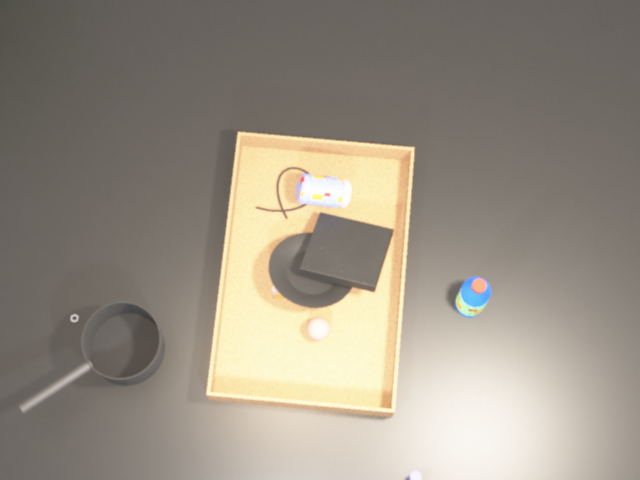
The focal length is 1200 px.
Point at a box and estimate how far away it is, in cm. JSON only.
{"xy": [346, 252], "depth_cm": 264.0}
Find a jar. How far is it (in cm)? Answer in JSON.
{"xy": [322, 190], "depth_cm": 267.8}
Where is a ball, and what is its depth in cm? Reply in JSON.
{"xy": [318, 328], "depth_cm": 261.6}
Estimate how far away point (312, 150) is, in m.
2.775
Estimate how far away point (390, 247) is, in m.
2.724
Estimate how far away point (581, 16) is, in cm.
289.3
